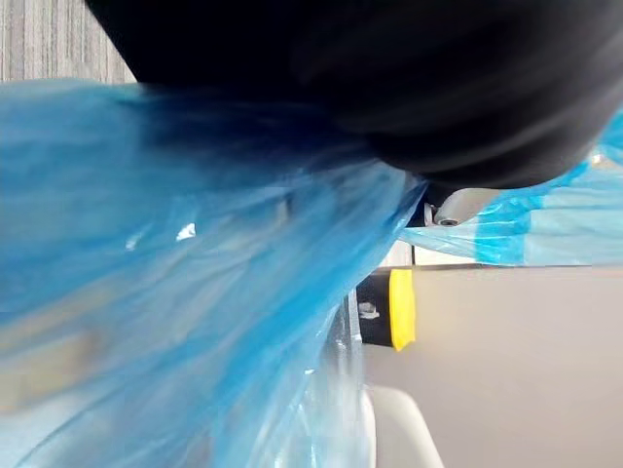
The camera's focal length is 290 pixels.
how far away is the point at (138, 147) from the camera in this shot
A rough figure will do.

It's about 6 inches away.

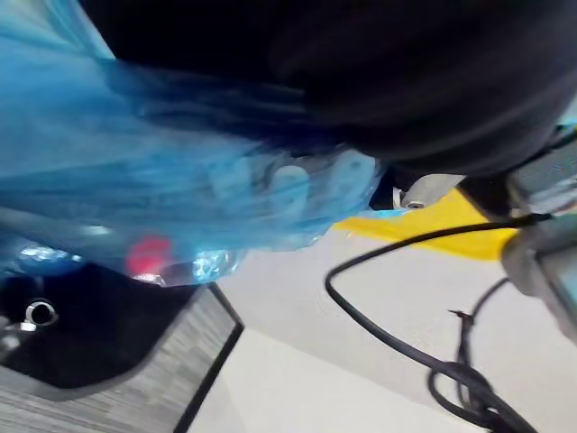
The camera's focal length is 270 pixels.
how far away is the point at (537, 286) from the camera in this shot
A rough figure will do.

It's about 4 inches away.

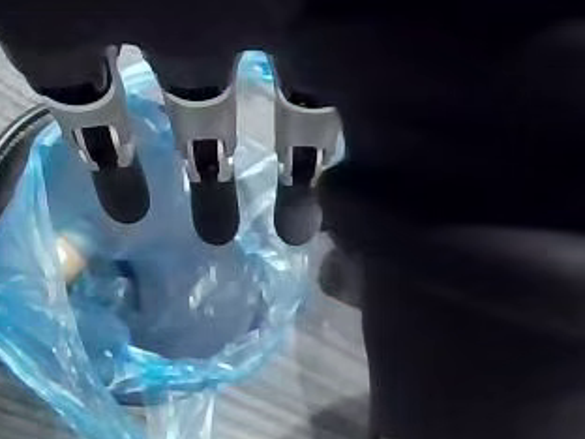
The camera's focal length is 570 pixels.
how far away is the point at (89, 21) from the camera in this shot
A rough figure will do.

It's about 3 inches away.

